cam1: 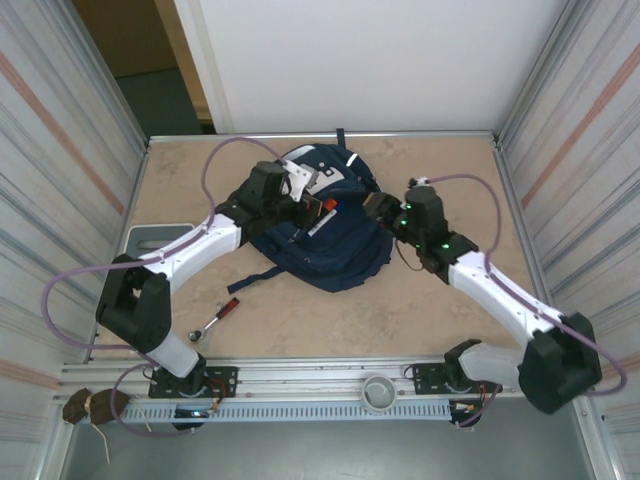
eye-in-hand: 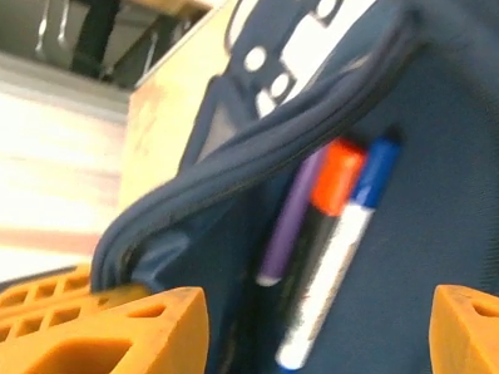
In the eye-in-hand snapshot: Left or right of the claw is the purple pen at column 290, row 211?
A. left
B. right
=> A. left
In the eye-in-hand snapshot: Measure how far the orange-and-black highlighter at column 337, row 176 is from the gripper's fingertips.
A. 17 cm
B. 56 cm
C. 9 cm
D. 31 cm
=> A. 17 cm
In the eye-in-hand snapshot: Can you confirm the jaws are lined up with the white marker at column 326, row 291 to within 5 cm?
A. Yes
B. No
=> B. No
